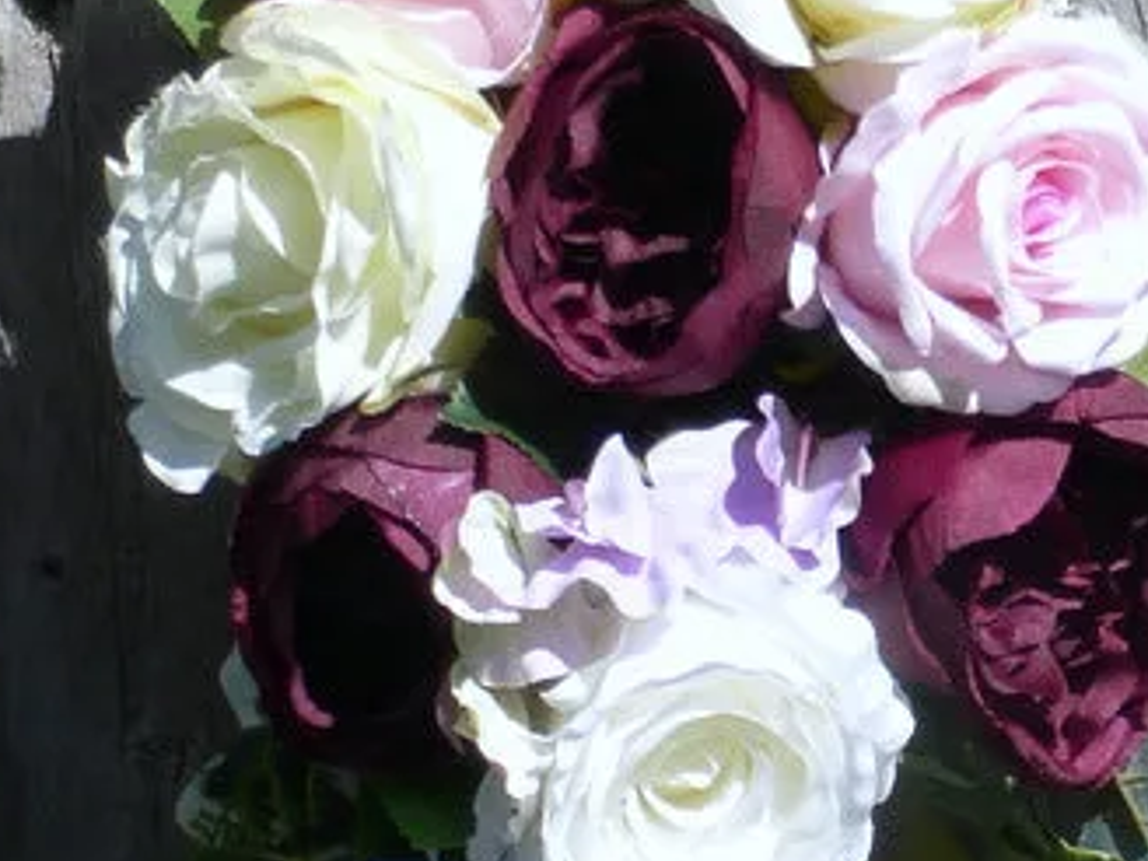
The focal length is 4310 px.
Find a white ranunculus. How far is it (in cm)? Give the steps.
Position in the image: (292, 232)
Edges: (159, 477), (400, 29)
Size in the image = √((400 - 159)² + (477 - 29)²) = 509 px
Physical size ≈ 10.0 cm
Distance = focal length × physical size / size in the image = 4310 × 10.0 / 509 = 84.7 cm
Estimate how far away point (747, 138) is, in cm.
84.2
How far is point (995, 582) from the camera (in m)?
0.851
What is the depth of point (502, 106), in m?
0.877
